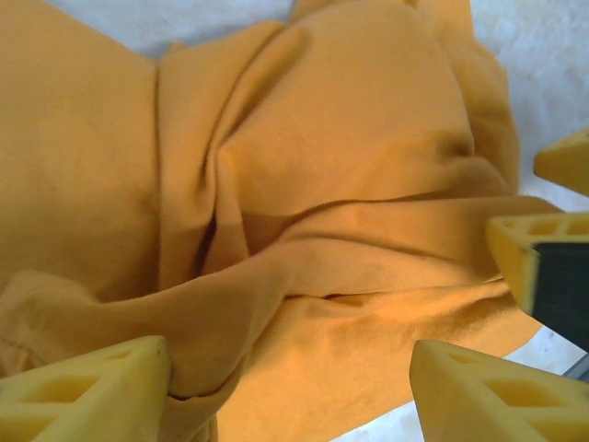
What's the range from the camera to the surface at (513, 168), in centimeters? Answer: 23.1cm
Is the surface at (530, 100) located more distant from the camera compared to the surface at (407, 110)? Answer yes or no. Answer: Yes
Is the surface at (360, 133) less than 7cm out from the lens? Answer yes or no. Answer: No
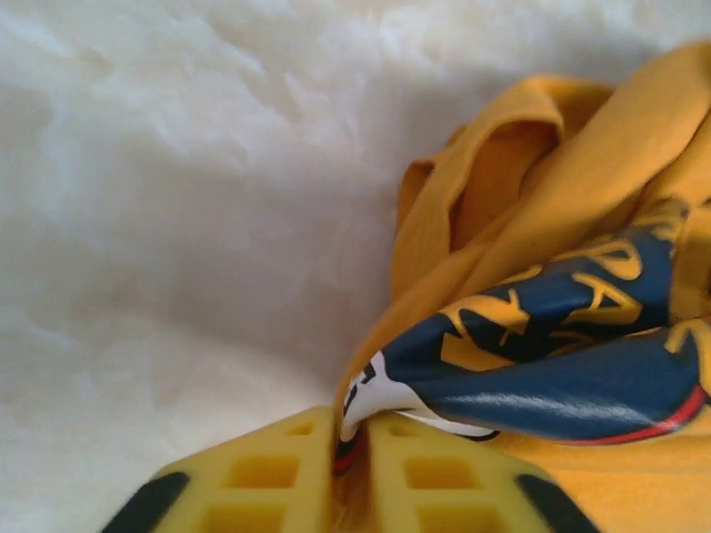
What's the range from the camera to the surface at (270, 378), in centimeters? Answer: 15.9cm
Is the surface at (440, 103) located more distant from the camera compared to the surface at (209, 242)? Answer yes or no. Answer: Yes
Is the surface at (581, 212) less than 20cm out from the lens? Answer yes or no. Answer: Yes
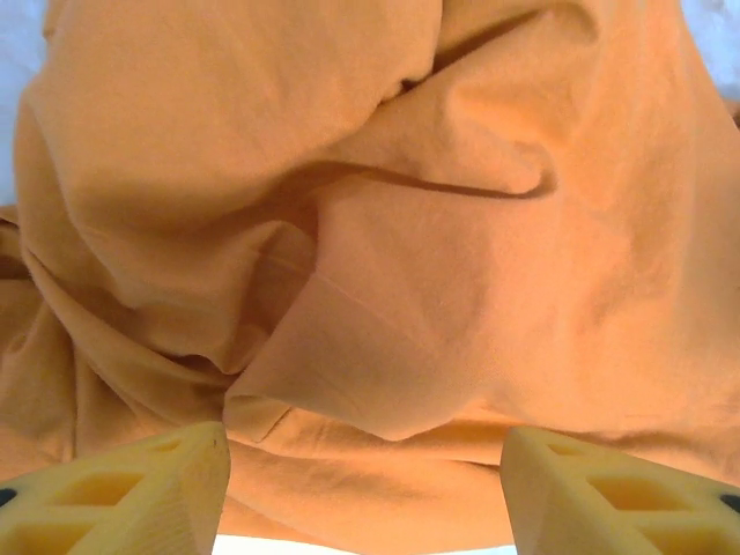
What's the range from the camera to the surface at (408, 524), in centimeters? Answer: 18.0cm
Is the surface at (443, 219) located more distant from the camera compared to the surface at (547, 119)? Answer yes or no. Answer: No
Is the surface at (193, 380) less than 10cm out from the lens? Answer yes or no. Answer: No
